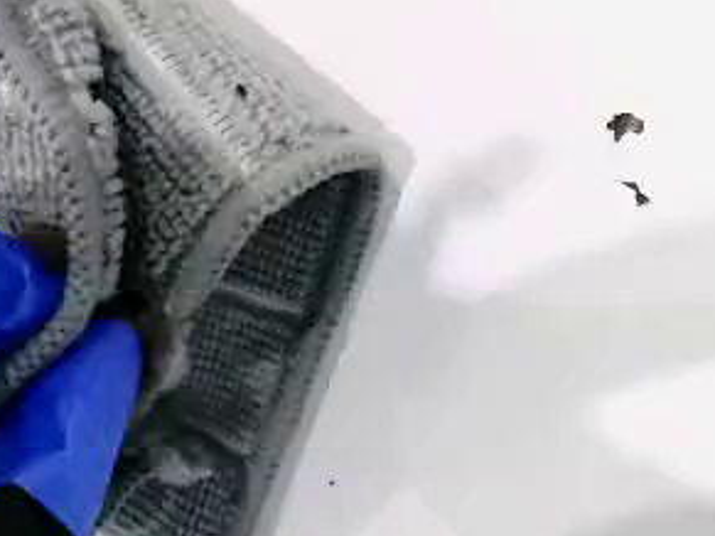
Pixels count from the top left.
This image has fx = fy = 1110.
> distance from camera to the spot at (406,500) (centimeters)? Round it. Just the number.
17
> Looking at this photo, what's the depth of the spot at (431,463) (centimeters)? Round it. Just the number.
17
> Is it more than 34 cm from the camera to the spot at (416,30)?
no
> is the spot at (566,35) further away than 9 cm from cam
yes
